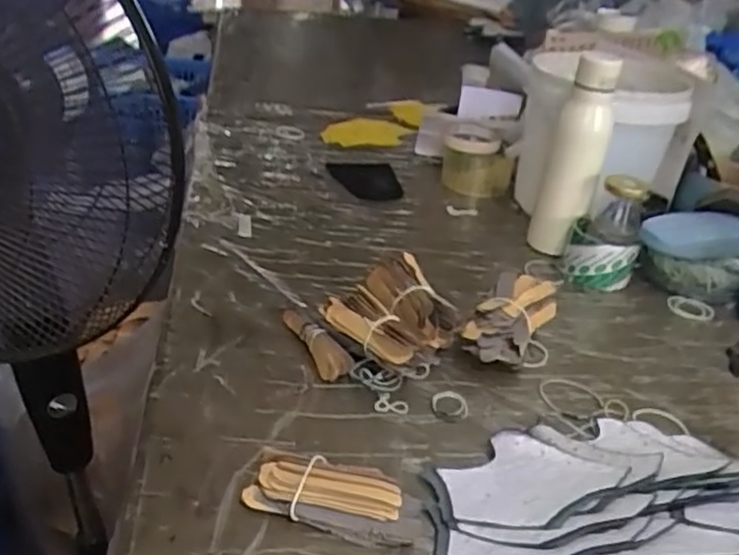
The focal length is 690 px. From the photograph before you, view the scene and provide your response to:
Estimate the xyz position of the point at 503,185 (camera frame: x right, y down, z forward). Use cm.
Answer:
(19.2, -13.1, 98.5)

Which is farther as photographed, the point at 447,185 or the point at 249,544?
the point at 447,185

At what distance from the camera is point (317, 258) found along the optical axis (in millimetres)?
793

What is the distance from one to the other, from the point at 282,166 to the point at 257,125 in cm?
15.0

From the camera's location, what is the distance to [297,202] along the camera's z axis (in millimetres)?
903

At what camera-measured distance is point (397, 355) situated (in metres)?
0.577

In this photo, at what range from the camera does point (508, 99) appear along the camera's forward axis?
44.48 inches

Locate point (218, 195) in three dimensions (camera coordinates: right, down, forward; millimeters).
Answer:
(-192, -105, 873)

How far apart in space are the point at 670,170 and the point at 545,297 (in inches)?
15.45

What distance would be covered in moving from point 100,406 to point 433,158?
60.7 cm

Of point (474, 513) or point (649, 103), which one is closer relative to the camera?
point (474, 513)

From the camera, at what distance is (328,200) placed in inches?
36.27

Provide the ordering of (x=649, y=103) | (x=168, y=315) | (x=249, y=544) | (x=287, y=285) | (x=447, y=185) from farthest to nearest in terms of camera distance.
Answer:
(x=447, y=185), (x=649, y=103), (x=287, y=285), (x=168, y=315), (x=249, y=544)

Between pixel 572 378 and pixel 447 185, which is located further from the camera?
pixel 447 185

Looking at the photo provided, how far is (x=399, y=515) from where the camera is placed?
470 millimetres

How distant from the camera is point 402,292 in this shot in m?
0.663

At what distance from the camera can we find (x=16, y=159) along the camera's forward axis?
0.502 m

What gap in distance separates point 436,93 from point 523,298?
2.959ft

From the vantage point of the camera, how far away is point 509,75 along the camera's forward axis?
1.079 metres

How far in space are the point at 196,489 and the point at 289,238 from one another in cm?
39.8

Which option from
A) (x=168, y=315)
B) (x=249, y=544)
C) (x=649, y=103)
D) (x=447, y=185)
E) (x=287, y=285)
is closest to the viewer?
(x=249, y=544)

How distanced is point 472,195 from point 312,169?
23.7cm

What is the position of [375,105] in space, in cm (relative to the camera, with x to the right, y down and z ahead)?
(1.1, -31.2, 125.0)
